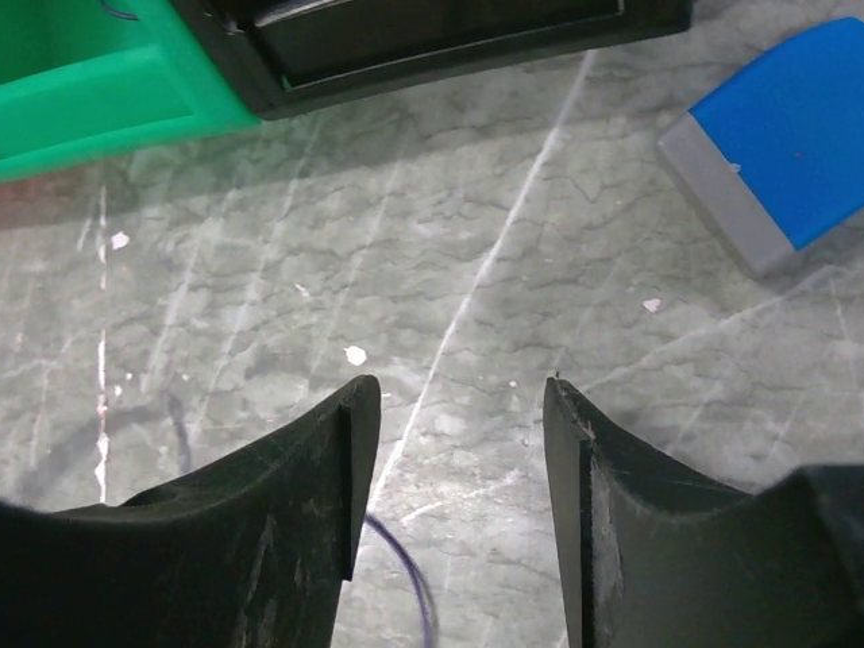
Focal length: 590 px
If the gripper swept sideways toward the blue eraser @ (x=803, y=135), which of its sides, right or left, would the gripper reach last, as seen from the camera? right
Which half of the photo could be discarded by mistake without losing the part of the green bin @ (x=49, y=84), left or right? right
